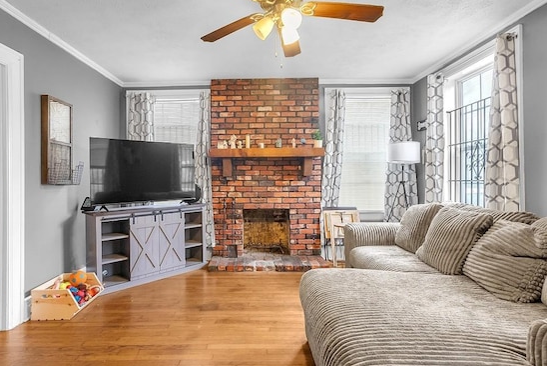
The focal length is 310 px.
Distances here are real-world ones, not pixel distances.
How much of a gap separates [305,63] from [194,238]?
264 cm

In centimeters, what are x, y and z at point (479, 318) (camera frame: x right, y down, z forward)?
(90, 59, 143)

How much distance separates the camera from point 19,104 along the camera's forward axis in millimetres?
2403

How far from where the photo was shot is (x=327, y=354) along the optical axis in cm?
129

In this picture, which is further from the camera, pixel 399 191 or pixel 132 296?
pixel 399 191

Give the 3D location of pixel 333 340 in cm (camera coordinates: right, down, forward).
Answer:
(24, 63, 129)

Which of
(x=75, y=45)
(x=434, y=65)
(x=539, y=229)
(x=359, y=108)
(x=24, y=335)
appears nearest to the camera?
(x=539, y=229)

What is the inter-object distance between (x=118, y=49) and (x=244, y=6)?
1583 millimetres

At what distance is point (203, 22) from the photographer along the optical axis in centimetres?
260

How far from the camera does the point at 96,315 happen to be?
8.63 feet

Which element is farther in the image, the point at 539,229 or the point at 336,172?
the point at 336,172

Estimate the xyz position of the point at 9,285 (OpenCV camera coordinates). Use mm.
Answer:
(-2027, 783, 2352)

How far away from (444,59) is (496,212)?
2068mm

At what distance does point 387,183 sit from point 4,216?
4198mm

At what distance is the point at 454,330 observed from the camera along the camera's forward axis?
128cm

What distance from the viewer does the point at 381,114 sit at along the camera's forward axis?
4544 mm

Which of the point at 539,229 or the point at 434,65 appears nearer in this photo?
the point at 539,229

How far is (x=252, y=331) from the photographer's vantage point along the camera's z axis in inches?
93.0

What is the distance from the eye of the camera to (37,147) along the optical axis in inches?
105

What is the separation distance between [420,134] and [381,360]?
3.83 m

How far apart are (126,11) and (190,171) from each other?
2056 mm

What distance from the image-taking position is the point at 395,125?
14.5ft

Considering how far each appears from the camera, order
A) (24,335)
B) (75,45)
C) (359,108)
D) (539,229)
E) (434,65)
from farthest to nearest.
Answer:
(359,108), (434,65), (75,45), (24,335), (539,229)
